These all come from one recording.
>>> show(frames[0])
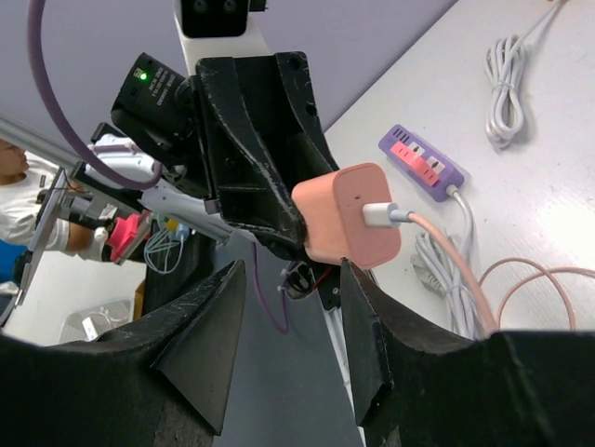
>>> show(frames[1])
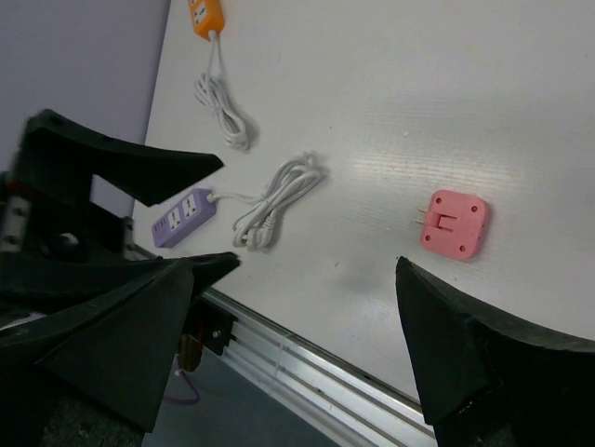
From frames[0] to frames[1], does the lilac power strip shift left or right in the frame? left
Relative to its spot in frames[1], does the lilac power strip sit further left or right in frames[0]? right
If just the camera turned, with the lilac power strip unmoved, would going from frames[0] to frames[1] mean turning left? no
